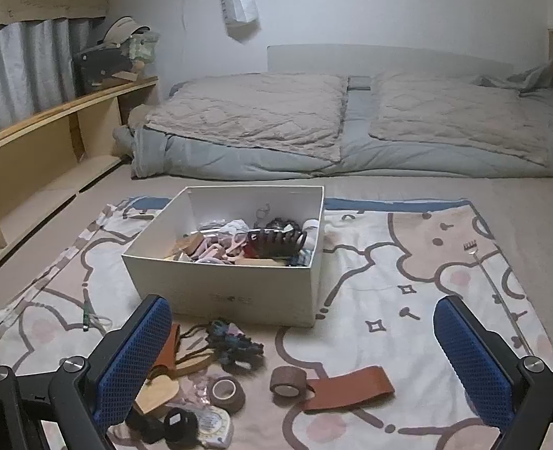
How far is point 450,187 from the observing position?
2.708 ft

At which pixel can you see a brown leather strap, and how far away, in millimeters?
(347, 391), 333 millimeters

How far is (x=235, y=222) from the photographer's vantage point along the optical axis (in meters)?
0.629

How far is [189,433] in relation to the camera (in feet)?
0.938

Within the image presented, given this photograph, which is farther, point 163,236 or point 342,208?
point 342,208

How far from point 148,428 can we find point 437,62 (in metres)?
1.516

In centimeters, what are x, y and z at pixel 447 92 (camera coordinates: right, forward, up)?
(62.4, 94.6, 48.5)

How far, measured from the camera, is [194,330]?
1.516ft

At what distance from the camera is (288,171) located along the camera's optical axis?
0.982 metres

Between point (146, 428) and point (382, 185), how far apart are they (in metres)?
0.847

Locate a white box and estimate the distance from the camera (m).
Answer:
(221,290), 0.446 m

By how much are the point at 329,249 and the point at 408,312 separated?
0.720 feet

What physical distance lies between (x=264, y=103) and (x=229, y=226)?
0.625m

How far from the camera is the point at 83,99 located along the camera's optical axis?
0.877 meters

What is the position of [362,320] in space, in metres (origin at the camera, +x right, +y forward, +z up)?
(0.128, 0.447, -0.148)

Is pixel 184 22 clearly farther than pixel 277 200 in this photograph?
Yes

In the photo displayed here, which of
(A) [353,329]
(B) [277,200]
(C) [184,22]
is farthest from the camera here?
(C) [184,22]

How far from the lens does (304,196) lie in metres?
0.633

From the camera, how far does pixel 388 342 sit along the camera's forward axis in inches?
15.88
